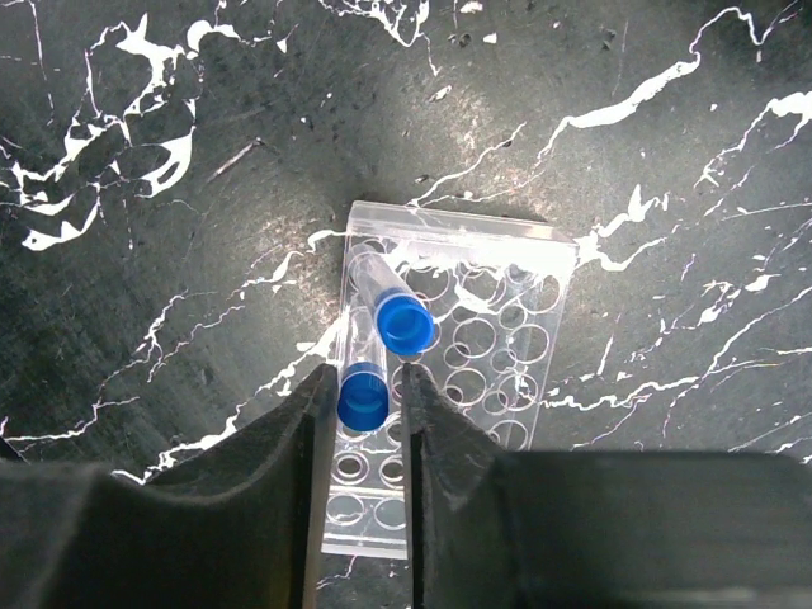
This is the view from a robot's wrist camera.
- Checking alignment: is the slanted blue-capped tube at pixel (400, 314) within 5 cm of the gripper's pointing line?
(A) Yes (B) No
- A
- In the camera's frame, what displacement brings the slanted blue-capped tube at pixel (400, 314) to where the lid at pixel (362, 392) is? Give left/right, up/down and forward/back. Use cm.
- left by 0.9 cm, down by 2.0 cm and forward by 0.5 cm
